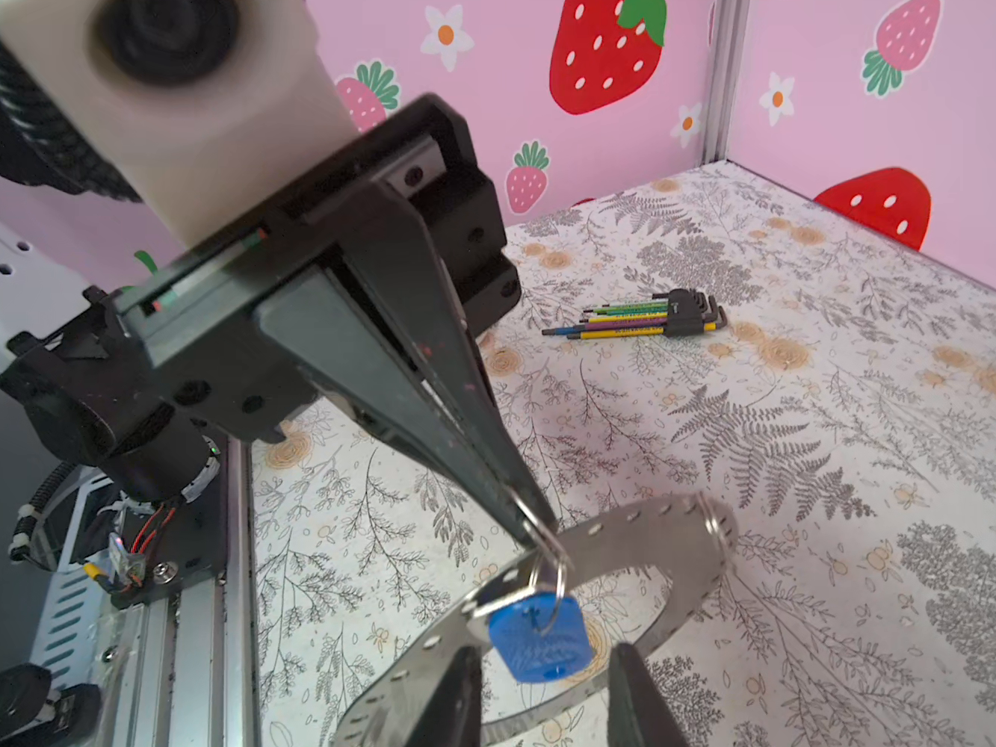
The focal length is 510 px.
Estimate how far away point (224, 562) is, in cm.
36.1
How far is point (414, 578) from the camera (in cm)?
34.3
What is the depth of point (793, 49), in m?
0.660
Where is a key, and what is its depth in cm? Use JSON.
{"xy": [539, 641], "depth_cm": 11.1}
